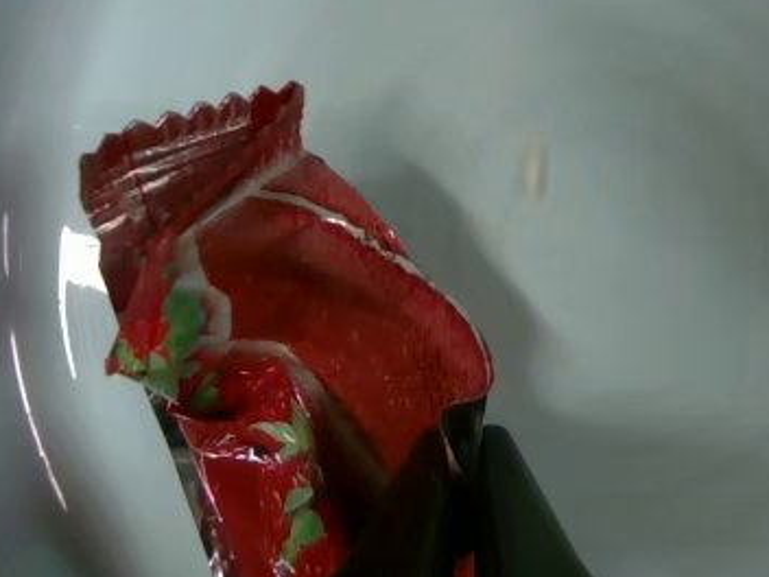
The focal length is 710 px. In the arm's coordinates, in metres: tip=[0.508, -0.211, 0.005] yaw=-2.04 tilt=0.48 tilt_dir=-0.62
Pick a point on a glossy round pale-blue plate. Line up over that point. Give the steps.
Glossy round pale-blue plate: at (756, 145)
Going straight down, the gripper lands at: (460, 445)
Gap right in the picture ≈ 0.044 m
Gap up in the picture ≈ 0.045 m
Picture right, in the arm's axes = (cos(yaw), sin(yaw)) = (cos(-2.04), sin(-2.04)) = (-0.452, -0.892)
Picture up, in the arm's axes = (-sin(yaw), cos(yaw)) = (0.892, -0.452)
Move = gap right · picture right + gap up · picture up = 0.044 · (-0.452, -0.892) + 0.045 · (0.892, -0.452) = (0.020, -0.060) m
Target = tip + move = (0.508, -0.211) + (0.020, -0.060) = (0.528, -0.271) m
Length of the move = √(0.020² + (-0.060)²) = 0.063 m
Lined up to begin with (within 0.02 m)? 0.063 ≥ 0.02, so no
